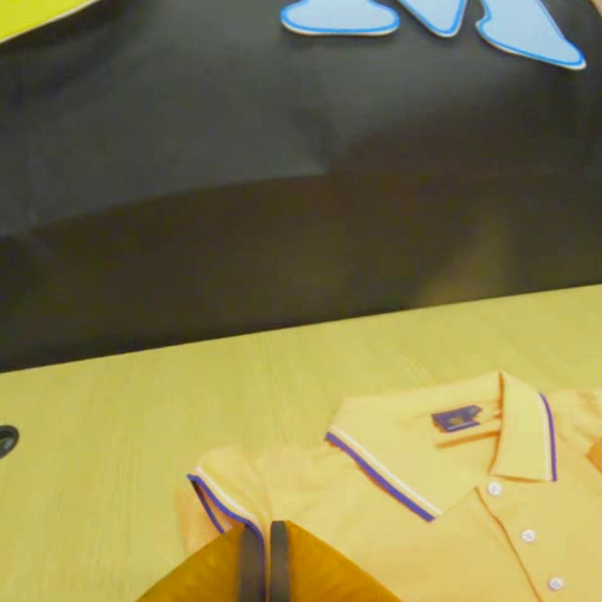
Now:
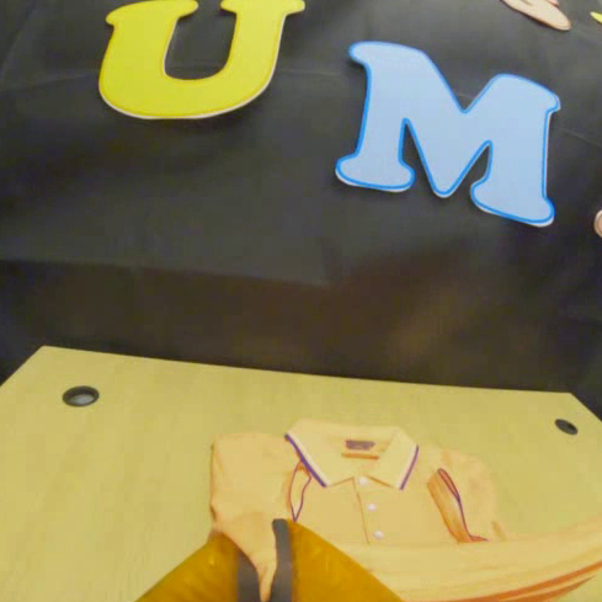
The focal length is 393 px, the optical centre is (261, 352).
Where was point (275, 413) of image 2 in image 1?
[293, 392]
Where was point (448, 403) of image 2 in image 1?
[538, 322]
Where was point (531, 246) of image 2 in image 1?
[571, 98]
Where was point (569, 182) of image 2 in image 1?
[577, 30]
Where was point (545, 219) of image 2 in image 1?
[577, 63]
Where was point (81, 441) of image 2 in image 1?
[2, 507]
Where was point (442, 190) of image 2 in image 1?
[442, 28]
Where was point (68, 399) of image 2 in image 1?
out of view
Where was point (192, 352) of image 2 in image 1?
[150, 332]
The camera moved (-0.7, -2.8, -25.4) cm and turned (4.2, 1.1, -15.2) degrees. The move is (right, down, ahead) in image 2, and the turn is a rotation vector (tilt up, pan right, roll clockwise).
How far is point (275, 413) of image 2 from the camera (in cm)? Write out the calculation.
Match in image 1: (293, 392)
Lens distortion: too large to triangulate
Depth by eye ≈ 60.4 cm
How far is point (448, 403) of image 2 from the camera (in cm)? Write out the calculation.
Match in image 1: (538, 322)
Lens distortion: too large to triangulate
Depth by eye ≈ 67.7 cm
